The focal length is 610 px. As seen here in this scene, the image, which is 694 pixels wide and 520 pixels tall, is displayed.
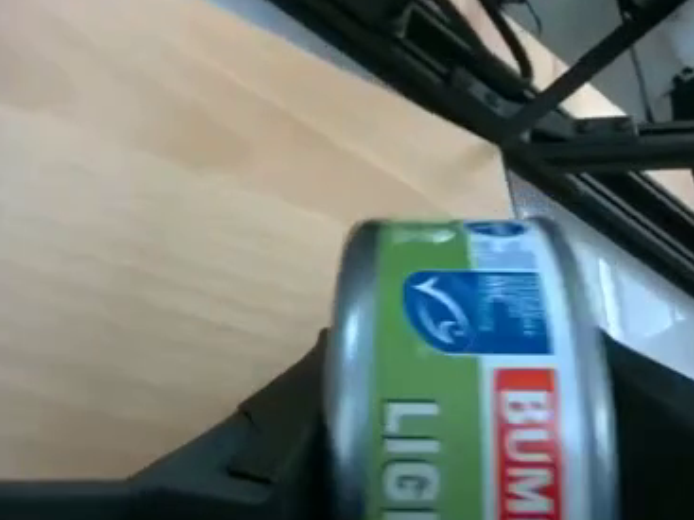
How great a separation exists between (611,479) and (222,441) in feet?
0.15

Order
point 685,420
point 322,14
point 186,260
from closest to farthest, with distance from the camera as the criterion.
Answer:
point 685,420, point 186,260, point 322,14

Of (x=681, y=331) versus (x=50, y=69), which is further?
(x=681, y=331)

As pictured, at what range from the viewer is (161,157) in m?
0.15

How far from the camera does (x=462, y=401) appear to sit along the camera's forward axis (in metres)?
0.07

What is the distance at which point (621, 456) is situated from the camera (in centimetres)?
8.1

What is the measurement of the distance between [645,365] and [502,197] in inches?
6.36

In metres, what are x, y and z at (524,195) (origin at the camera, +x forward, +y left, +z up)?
(0.339, -0.101, 0.036)

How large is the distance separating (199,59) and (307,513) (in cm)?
14.5

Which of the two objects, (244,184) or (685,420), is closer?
(685,420)

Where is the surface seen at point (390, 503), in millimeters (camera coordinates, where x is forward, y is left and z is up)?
(70, -5, -28)

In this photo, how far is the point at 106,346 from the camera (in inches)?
4.84

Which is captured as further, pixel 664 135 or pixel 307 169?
pixel 664 135

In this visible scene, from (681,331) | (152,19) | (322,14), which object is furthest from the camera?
(681,331)

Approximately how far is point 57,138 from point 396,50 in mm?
216

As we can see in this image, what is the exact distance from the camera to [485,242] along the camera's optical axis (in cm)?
8.6

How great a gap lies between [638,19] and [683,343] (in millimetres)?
211

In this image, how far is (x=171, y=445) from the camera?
0.12 m

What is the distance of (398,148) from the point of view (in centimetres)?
21.8

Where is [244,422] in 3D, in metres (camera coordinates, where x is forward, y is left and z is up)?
(0.072, 0.012, -0.019)

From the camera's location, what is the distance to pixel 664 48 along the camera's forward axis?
133.29 inches

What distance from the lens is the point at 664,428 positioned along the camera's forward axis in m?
0.07
